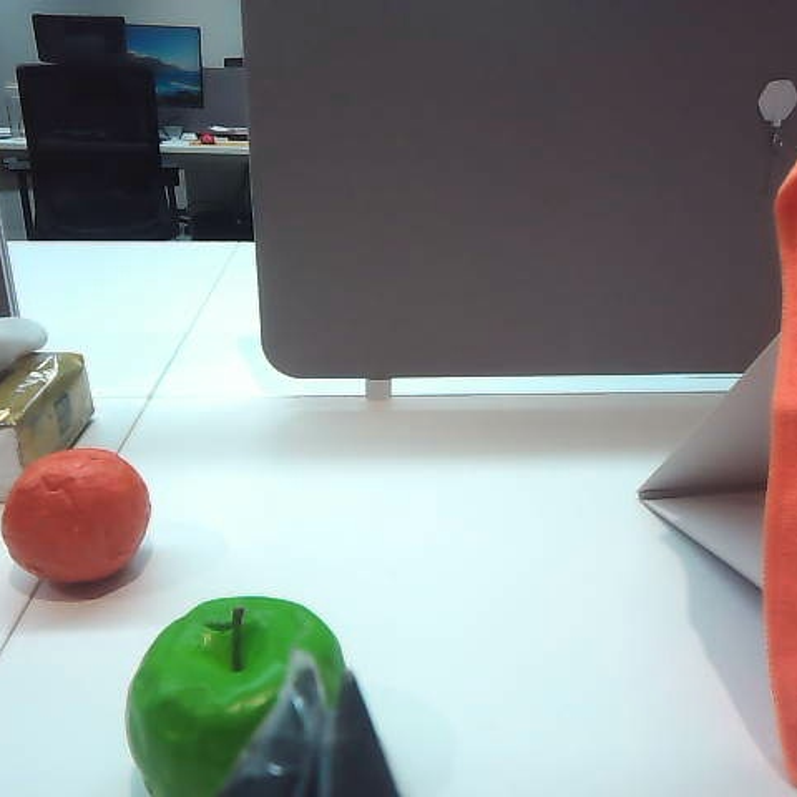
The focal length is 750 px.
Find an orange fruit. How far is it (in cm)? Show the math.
Pixel: (78, 507)
Edge pixels: (76, 449), (76, 581)
Span in pixels = 581 - 449 = 132 px
Real span ≈ 6.9 cm
Depth = focal length · real span / span in pixels = 750 · 6.9 / 132 = 39.2 cm
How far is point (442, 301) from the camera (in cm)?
64.0
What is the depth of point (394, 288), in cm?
63.1
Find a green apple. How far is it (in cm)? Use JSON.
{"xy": [208, 681], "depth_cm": 26.0}
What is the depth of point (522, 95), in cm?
58.0
